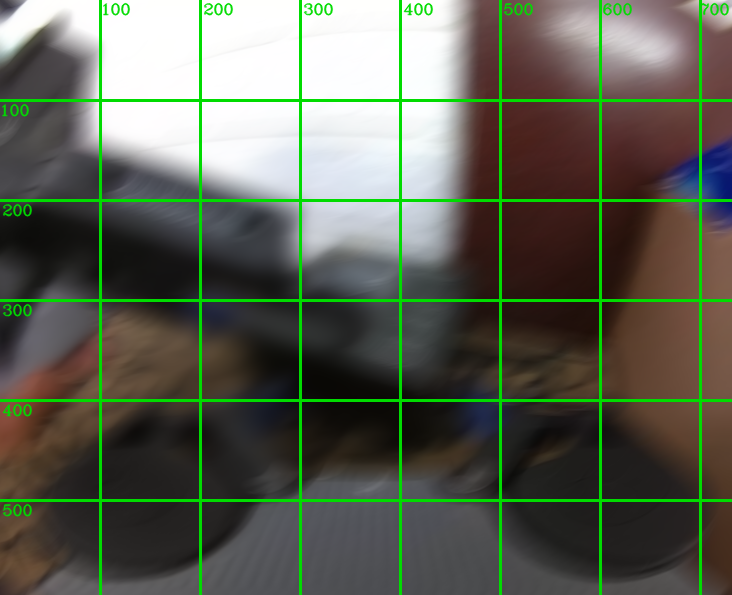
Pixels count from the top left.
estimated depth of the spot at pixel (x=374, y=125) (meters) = 0.21
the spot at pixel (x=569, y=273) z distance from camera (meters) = 0.20
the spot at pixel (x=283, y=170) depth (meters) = 0.25
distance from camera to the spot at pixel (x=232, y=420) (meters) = 0.08
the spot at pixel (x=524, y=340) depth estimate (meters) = 0.22
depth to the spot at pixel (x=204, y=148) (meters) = 0.26
